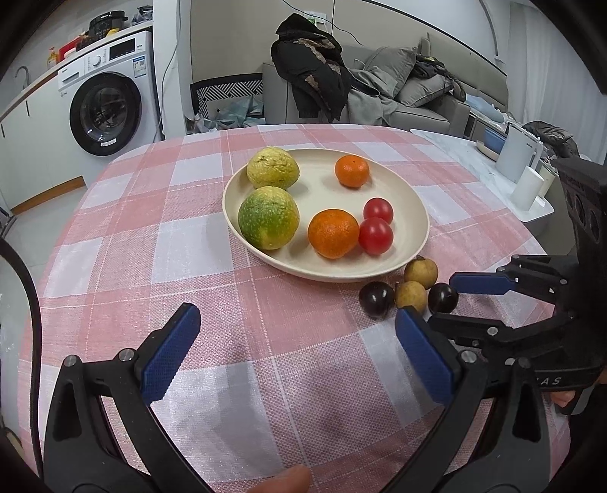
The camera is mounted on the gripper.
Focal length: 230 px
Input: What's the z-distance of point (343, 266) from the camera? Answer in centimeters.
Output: Close to 18.1 cm.
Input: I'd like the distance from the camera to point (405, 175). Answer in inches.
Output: I'd estimate 12.1 in.
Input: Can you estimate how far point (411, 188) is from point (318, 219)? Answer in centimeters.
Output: It comes to 12.9 cm.
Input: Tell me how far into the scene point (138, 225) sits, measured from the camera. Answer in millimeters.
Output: Its depth is about 207 mm.
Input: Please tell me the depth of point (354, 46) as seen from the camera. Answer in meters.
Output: 1.287 m or so.
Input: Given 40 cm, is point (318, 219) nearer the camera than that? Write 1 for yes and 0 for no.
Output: 1
